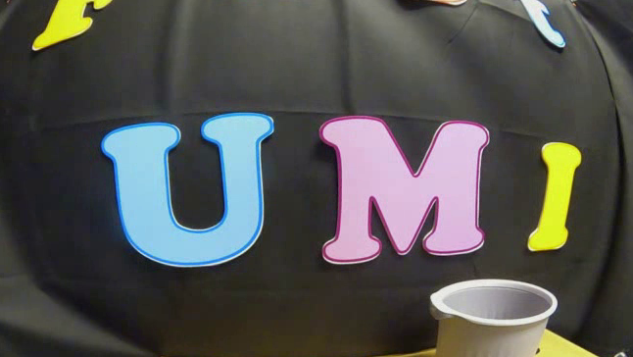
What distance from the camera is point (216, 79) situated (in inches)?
19.71

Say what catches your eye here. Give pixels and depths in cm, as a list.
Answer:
- bin (492, 342): 35.3 cm

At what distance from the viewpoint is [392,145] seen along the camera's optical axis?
53.7 cm

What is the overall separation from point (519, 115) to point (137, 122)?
2.480 ft

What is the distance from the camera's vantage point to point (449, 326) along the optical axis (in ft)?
1.376

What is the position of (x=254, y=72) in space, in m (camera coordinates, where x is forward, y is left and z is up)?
(0.510, 0.101, 0.213)

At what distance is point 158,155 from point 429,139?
47.6 cm

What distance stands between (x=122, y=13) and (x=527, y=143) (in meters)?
0.907

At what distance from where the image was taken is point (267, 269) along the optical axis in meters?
0.529

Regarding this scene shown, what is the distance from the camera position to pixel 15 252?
424 millimetres

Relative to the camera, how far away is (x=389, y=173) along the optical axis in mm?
540

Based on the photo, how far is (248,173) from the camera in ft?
1.656

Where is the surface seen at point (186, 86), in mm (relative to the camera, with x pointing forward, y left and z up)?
(492, 217, 189)

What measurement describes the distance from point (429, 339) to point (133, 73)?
0.875 m

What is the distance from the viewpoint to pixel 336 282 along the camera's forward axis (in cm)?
54.7
